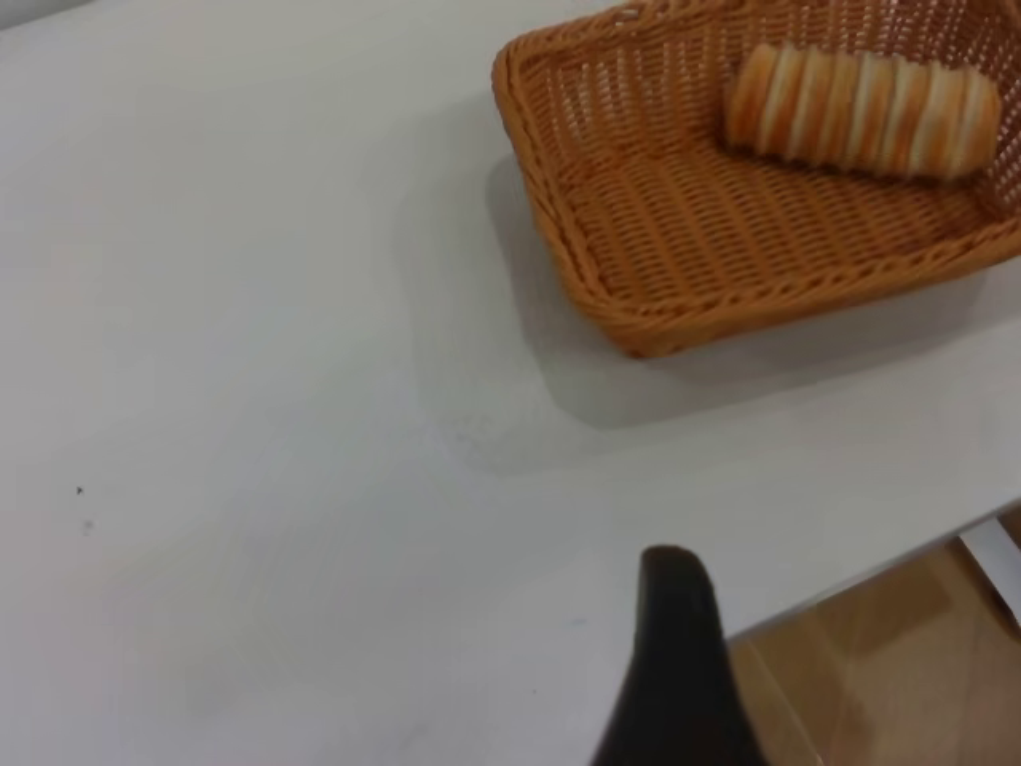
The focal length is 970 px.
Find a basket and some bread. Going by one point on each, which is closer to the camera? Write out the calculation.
Basket: pixel (669, 302), depth ~ 44.1 cm
Bread: pixel (860, 107), depth ~ 53.9 cm
Comparison: 44.1 < 53.9
Closer to the camera: basket
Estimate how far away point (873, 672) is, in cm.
147.3
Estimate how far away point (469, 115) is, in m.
0.63
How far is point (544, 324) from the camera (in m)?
0.55
